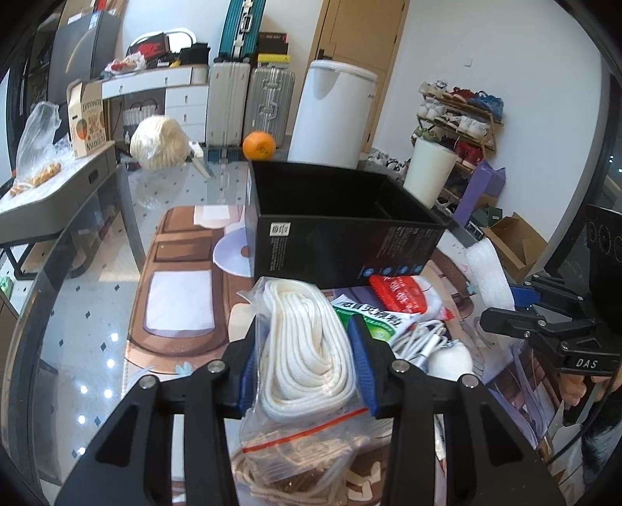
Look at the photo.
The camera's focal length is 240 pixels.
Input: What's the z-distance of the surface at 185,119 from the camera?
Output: The camera sees the surface at 185,119 at a depth of 56 inches.
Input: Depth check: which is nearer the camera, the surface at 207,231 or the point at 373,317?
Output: Of the point at 373,317 and the surface at 207,231, the one nearer the lens is the point at 373,317.
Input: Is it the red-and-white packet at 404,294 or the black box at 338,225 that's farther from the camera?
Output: Between the red-and-white packet at 404,294 and the black box at 338,225, the object deeper in the scene is the red-and-white packet.
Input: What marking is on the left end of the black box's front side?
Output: A small white label with a QR-like code
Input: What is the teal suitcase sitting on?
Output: It's on top of a silver-grey suitcase.
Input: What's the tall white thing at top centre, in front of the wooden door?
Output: It's a white cylindrical bin with a lid.
